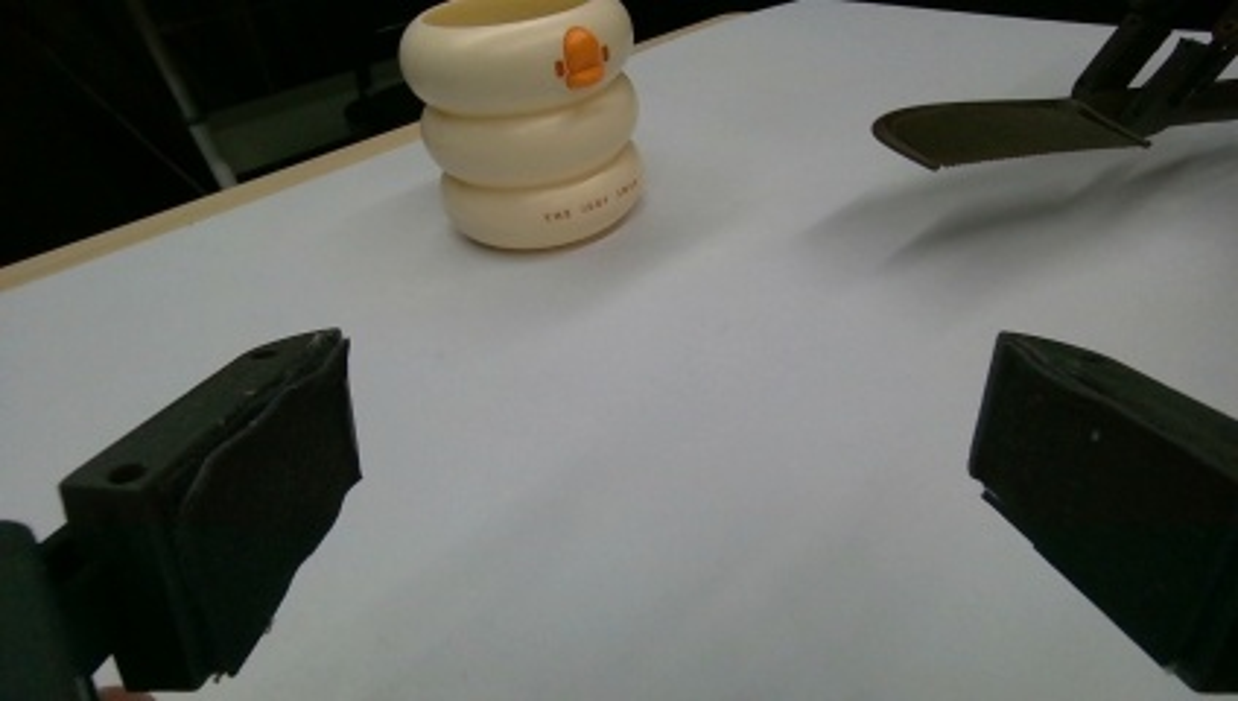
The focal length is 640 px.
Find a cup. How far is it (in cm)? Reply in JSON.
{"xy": [509, 62], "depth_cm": 24.6}
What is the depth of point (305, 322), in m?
0.278
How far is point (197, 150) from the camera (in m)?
1.476
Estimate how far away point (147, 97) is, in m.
1.401
